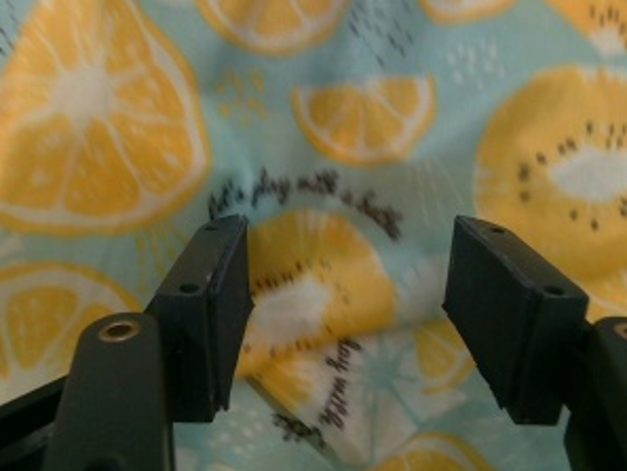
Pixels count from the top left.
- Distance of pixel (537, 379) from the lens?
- The camera is separated from pixel (537, 379) by 7.2 centimeters.
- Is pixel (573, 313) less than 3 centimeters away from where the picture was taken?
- no
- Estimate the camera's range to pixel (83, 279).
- Pixel (83, 279) appears at a camera distance of 10.4 centimeters.
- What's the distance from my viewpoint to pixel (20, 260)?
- The depth of pixel (20, 260) is 10.0 centimeters.
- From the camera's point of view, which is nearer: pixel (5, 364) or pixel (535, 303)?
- For pixel (5, 364) versus pixel (535, 303), closer to the camera is pixel (535, 303).
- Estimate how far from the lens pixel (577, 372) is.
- Pixel (577, 372) lies at roughly 6.6 centimeters from the camera.
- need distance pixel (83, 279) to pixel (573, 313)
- The estimated distance from pixel (573, 313) to pixel (83, 279) is 9.8 centimeters.
